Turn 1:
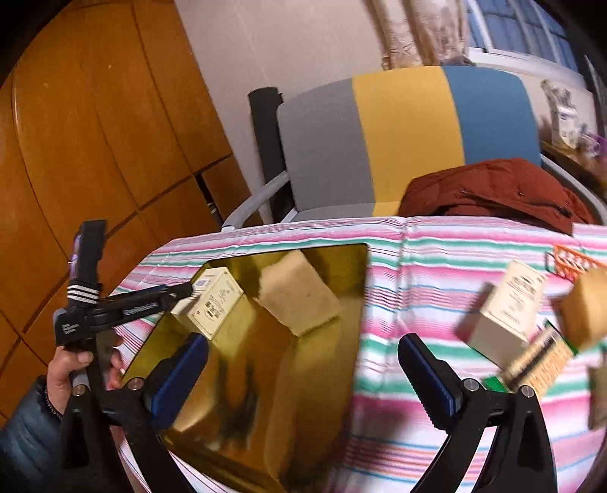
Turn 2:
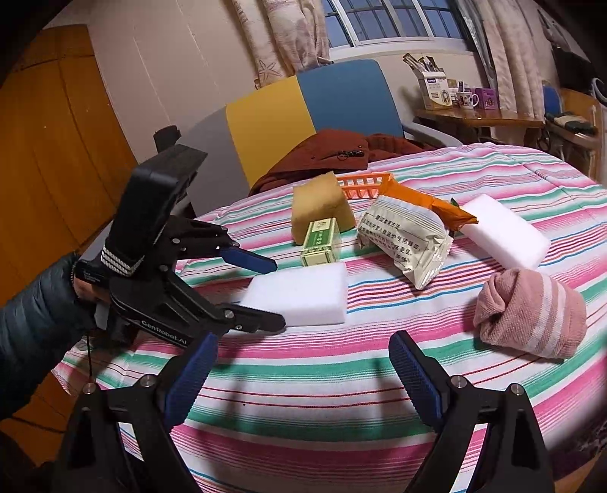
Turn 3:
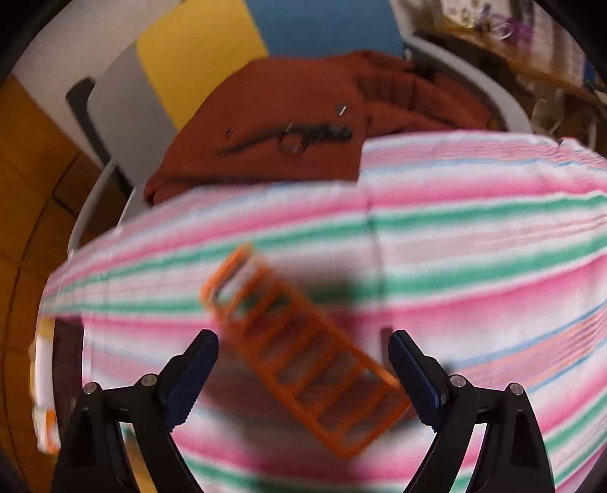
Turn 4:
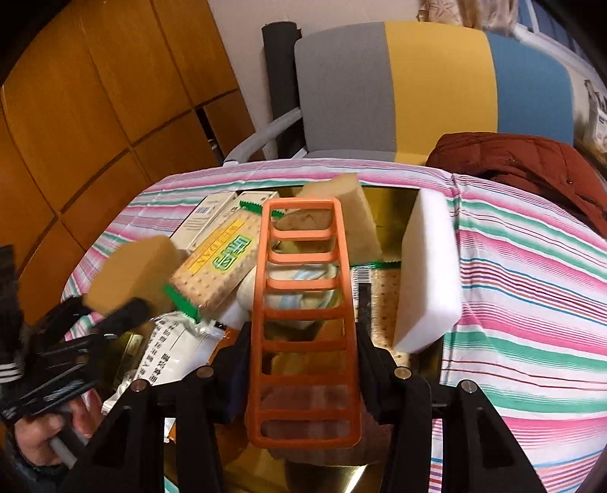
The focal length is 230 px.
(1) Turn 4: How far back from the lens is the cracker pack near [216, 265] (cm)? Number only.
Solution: 15.3
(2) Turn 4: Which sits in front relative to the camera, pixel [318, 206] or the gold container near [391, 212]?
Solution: pixel [318, 206]
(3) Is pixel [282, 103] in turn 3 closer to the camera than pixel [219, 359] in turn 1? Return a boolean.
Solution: True
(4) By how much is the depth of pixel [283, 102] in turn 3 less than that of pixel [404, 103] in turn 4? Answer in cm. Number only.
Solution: 42.1
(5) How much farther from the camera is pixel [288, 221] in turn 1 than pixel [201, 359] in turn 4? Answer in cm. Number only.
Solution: 93.0
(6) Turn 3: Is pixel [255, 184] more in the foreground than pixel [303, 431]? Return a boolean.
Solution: False
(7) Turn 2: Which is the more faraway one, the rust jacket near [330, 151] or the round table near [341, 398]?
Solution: rust jacket
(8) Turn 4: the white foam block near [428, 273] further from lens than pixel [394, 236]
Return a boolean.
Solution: False
